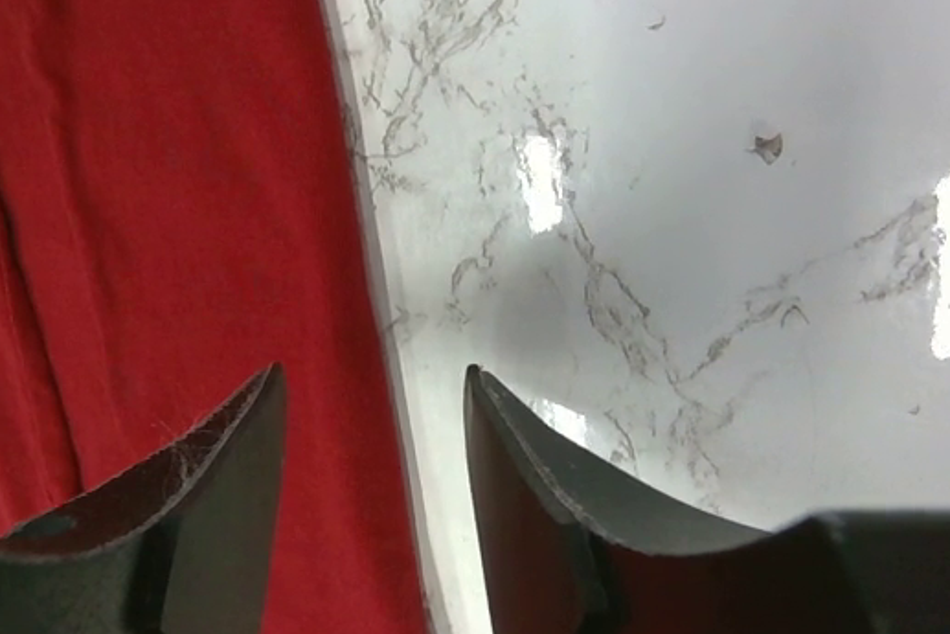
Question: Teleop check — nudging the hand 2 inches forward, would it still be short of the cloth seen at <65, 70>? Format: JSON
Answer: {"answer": true}

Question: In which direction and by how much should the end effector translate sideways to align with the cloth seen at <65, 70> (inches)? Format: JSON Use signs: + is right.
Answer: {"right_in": -3.3}

